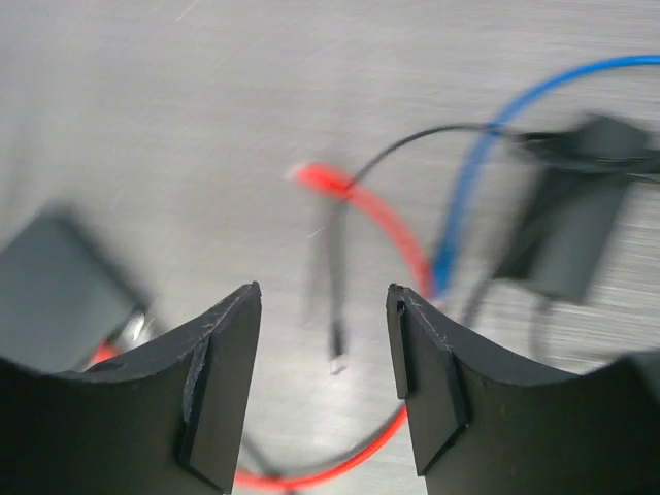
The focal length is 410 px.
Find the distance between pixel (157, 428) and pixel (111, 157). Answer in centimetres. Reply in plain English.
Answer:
A straight line from pixel (157, 428) to pixel (111, 157) would be 29.8cm long.
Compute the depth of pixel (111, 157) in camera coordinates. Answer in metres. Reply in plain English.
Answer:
In camera coordinates, pixel (111, 157) has a depth of 0.307m.
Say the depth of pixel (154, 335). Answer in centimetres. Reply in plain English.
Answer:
Pixel (154, 335) has a depth from the camera of 29.8cm.
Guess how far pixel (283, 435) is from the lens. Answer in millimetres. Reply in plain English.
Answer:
The distance between the lens and pixel (283, 435) is 288mm.
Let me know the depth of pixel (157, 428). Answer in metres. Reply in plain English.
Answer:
Pixel (157, 428) has a depth from the camera of 0.063m.
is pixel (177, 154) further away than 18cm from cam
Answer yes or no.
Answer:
Yes
